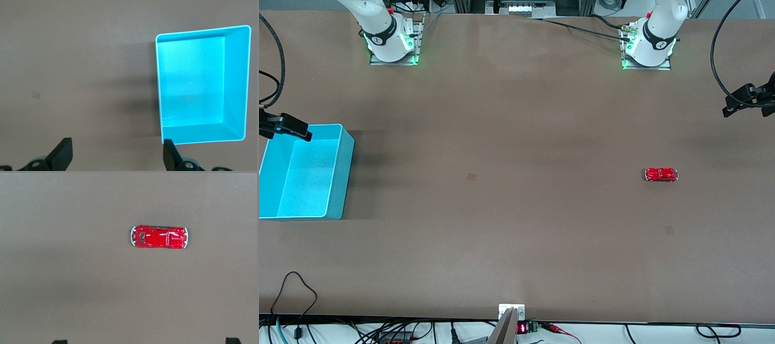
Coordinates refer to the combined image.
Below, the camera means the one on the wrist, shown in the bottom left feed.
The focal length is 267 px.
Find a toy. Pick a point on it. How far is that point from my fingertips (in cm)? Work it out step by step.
Where the fingertips would meet: pixel (148, 343), depth ≈ 16.4 cm
Toy: pixel (159, 237), depth ≈ 53.7 cm
Ahead = object depth - fingertip depth = 53.7 - 16.4 = 37.3 cm
Right of the fingertips ≈ -0.2 cm
Down from the fingertips ≈ -7.4 cm
Straight-line distance = √(ahead² + right² + down²) = √(37.3² + (-0.2)² + (-7.4)²) = 38.0 cm
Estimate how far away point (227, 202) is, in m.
0.561
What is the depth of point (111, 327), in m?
0.592
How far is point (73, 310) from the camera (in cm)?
58.1
